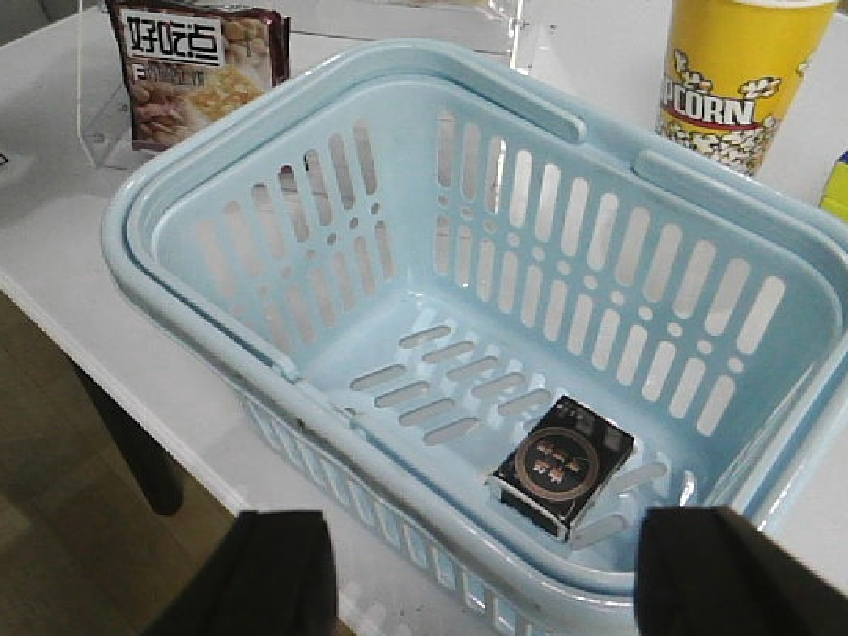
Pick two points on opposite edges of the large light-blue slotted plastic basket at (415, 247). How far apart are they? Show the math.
Physical size ≈ 26.1 cm
Edges: (333, 499), (628, 128)
Size in the image = √((628 - 333)² + (499 - 128)²) = 474 px
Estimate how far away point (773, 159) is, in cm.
67.3
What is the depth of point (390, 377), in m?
0.518
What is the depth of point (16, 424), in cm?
139.7
